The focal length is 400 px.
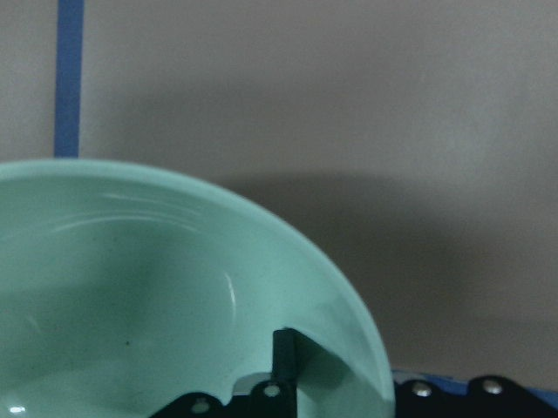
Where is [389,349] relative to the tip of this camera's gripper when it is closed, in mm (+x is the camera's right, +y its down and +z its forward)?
(36, 5, 22)

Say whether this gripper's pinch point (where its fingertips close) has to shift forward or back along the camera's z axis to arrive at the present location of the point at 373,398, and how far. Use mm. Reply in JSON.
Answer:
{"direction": "back", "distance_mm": 50}

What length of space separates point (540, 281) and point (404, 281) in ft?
0.19

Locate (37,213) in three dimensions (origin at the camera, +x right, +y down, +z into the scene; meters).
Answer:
(-0.098, 0.001, 0.162)

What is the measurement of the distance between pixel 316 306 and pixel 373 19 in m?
0.12

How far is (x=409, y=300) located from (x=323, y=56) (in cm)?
11.0

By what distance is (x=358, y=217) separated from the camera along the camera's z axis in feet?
0.57

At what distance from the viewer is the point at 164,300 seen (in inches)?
7.06

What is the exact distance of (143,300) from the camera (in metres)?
0.18

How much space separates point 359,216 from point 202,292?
7.6 cm

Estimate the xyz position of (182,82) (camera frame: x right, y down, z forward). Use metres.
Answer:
(-0.041, -0.053, 0.166)

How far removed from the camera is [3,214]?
15.7cm

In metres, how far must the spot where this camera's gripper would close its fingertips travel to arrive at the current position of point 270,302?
0.03

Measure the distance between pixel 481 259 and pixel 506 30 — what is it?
0.09 m

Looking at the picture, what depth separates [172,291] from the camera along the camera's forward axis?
179mm

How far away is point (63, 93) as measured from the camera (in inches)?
6.65

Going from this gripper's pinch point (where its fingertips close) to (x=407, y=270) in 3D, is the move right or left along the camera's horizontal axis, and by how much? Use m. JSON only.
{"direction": "right", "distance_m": 0.042}

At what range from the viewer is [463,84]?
0.16 meters

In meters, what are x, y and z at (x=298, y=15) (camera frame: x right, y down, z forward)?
(0.007, -0.077, 0.160)

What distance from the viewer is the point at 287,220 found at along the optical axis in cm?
17.4

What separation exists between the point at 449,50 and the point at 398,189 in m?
0.06

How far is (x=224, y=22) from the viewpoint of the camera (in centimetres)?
16.1
